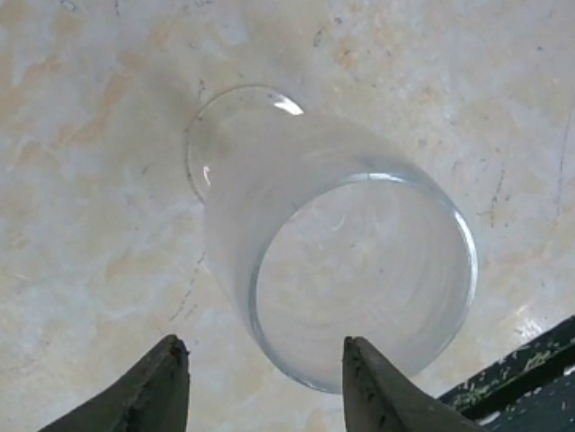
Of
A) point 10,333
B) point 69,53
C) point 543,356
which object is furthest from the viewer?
point 543,356

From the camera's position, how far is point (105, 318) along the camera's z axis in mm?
323

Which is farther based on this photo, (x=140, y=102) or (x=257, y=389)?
(x=257, y=389)

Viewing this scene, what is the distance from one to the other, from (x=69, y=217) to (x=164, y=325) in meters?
0.08

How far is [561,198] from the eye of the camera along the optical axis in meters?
0.36

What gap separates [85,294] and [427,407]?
9.95 inches

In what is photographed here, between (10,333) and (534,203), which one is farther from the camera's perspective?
(534,203)

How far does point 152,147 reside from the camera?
12.04 inches

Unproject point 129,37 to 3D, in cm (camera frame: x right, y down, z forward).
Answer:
(-7.3, -8.2, 29.2)

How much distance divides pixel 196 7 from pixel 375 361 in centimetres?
21.8

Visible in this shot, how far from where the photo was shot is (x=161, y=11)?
29.2cm

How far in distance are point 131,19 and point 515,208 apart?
225 mm

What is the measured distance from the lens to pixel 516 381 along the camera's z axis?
0.39 metres

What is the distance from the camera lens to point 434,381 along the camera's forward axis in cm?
37.4

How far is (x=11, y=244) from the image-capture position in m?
0.30

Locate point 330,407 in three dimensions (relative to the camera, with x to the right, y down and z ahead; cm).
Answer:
(2.6, 11.4, 36.5)

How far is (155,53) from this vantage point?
0.29 meters

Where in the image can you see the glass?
[335, 243]
